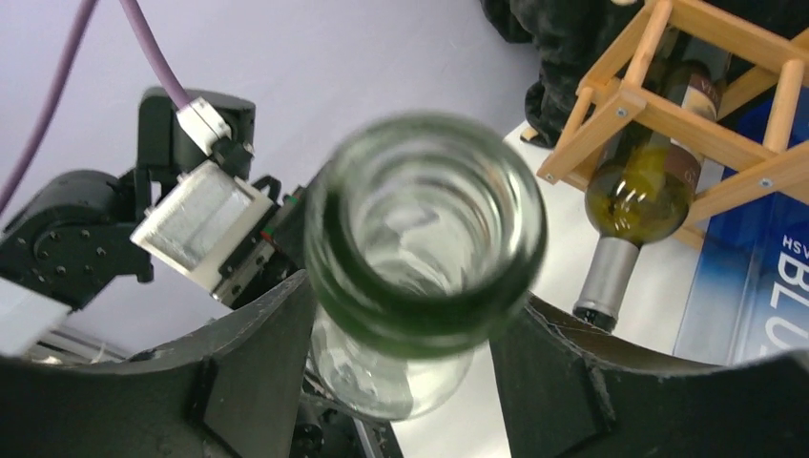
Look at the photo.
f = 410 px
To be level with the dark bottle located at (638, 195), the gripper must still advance 5.1 inches.
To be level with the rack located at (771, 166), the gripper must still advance 4.5 inches.
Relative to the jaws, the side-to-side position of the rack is 9.3 inches to the right.
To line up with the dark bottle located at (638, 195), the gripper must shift right.
